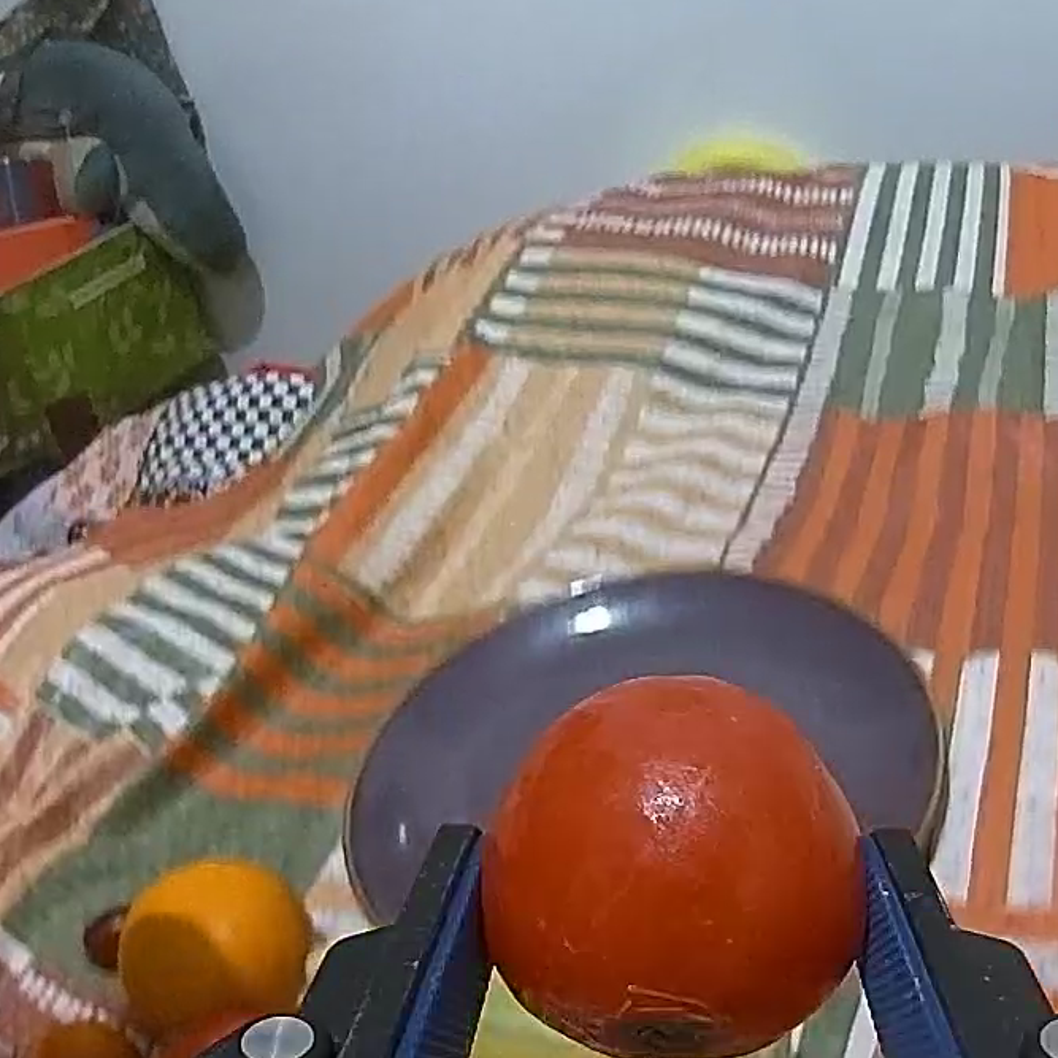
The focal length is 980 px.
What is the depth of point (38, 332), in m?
1.234
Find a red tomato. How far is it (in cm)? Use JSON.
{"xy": [673, 866], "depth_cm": 9.4}
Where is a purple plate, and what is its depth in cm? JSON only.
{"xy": [787, 644], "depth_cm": 34.3}
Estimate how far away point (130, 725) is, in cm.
36.5
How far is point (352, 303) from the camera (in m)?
1.564
